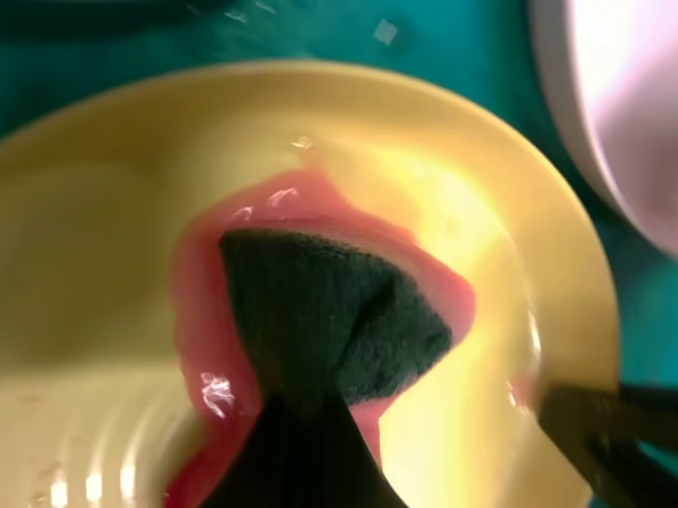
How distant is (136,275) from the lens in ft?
0.31

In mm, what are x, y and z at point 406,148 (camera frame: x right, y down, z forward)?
(15, -25, 109)

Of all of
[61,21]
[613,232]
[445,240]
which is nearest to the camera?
[61,21]

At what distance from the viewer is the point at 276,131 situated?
9.7 cm

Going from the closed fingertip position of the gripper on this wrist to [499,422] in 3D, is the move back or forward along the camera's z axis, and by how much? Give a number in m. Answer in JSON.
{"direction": "forward", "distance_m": 0.052}

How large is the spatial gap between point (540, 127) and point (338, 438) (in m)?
0.10

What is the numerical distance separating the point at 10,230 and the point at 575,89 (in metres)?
0.12

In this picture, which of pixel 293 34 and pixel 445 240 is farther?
pixel 445 240

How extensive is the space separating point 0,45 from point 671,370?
23.7 centimetres

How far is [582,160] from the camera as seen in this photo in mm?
123

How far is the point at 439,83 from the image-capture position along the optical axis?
10.6cm

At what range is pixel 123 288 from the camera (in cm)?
9.3

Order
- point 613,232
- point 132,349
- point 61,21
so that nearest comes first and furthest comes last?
1. point 61,21
2. point 132,349
3. point 613,232

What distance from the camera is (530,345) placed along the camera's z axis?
0.465 feet

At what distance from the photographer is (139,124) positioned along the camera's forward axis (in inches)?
3.32

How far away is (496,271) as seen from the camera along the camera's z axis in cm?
13.0

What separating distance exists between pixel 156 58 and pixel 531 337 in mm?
125

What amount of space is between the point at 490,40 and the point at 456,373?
0.09m

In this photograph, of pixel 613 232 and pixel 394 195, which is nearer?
pixel 394 195

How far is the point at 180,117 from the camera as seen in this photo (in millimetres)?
87

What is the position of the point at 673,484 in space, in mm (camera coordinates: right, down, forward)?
(87, 61, 127)

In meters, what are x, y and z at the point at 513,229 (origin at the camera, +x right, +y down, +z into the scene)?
(0.046, -0.007, 0.127)

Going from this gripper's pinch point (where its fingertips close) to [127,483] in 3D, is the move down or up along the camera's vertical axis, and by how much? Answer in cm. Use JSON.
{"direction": "down", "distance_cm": 2.0}

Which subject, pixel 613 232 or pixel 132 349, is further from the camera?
pixel 613 232

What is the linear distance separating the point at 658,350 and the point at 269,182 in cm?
16.8

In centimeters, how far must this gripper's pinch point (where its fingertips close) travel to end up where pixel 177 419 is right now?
3.1

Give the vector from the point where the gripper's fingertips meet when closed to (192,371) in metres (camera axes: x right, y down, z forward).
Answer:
(-0.025, -0.007, 0.008)
